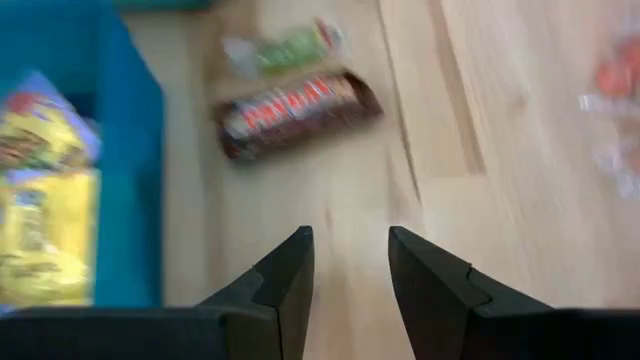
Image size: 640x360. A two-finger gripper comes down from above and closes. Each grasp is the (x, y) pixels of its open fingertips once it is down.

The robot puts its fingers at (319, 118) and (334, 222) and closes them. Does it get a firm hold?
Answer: No

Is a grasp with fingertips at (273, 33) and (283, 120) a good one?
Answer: No

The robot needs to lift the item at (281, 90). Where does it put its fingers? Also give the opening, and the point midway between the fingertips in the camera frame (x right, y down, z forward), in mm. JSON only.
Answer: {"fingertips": [[285, 78], [313, 162]], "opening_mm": 61, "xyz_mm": [-15, -40, 204]}

